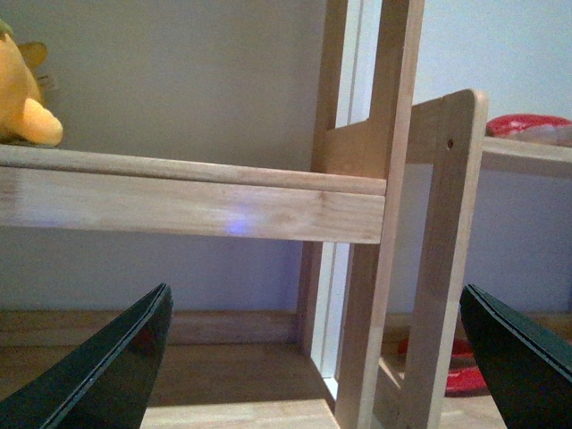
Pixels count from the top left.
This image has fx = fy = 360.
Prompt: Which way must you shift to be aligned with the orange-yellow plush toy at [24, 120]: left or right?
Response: left

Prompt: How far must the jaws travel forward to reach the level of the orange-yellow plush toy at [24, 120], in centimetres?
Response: 31.7

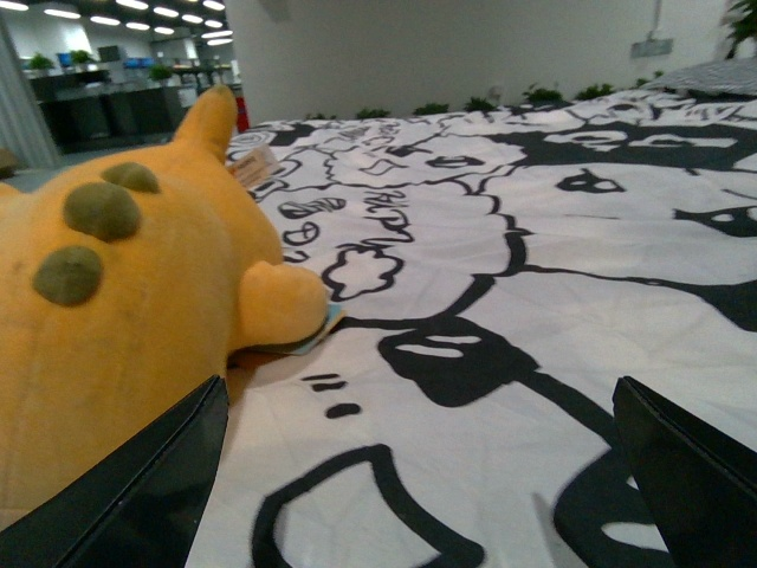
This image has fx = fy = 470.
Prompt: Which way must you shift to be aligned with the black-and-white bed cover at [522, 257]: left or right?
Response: right

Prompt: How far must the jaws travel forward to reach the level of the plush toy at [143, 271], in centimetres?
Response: 6.7

